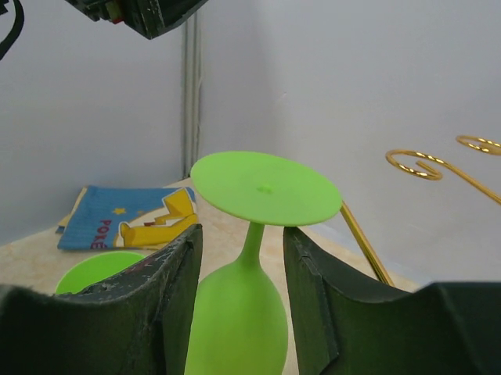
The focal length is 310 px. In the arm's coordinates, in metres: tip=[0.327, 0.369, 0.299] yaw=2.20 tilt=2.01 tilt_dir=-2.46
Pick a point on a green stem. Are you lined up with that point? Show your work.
Green stem: at (249, 255)
Where the gripper would land if it went straight down: (242, 231)
Offset right in the picture: about 0.006 m
Offset up in the picture: about 0.009 m, after correcting for the viewing angle (in raw pixels, the point is below the landing spot)
Picture right, in the arm's axes = (cos(yaw), sin(yaw)) = (cos(2.20), sin(2.20)) = (-0.589, 0.808)
Picture up, in the arm's axes = (-sin(yaw), cos(yaw)) = (-0.808, -0.589)
Move = offset right * picture right + offset up * picture up = 0.006 * (-0.589, 0.808) + 0.009 * (-0.808, -0.589) = (-0.011, 0.000) m
Goal = tip + move = (0.327, 0.369) + (-0.011, 0.000) = (0.316, 0.369) m
Distance to move = sqrt((-0.011)^2 + 0.000^2) = 0.011 m
Lined up (within 0.02 m)? 0.011 < 0.02, so yes
